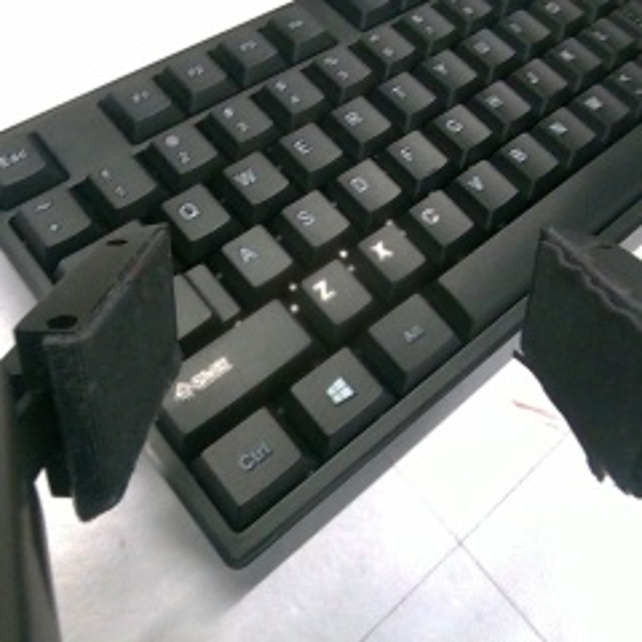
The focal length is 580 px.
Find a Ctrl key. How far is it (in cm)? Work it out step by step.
Pixel: (252, 464)
Edge pixels: (213, 498), (288, 438)
Apparent size = sqrt((288 - 213)^2 + (498 - 438)^2) = 96 px
Physical size: about 2.0 cm
Distance from the camera = focal length * physical size / apparent size = 580 * 2.0 / 96 = 12.1 cm
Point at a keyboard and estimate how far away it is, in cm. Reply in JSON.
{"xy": [357, 148], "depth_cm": 16.3}
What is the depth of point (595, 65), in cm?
18.8
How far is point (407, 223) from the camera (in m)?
0.15
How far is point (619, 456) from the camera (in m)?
0.08
